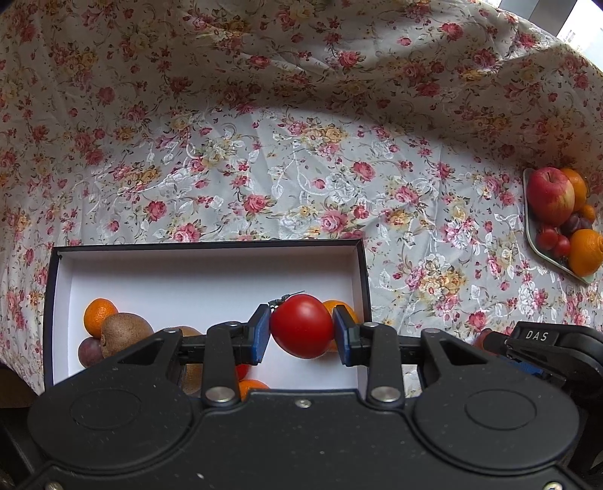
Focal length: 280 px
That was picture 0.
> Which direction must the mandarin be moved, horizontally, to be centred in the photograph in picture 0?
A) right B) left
A)
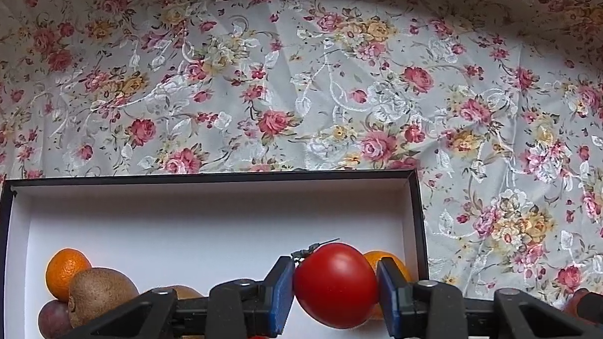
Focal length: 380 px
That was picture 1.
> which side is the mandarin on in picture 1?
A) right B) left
B)
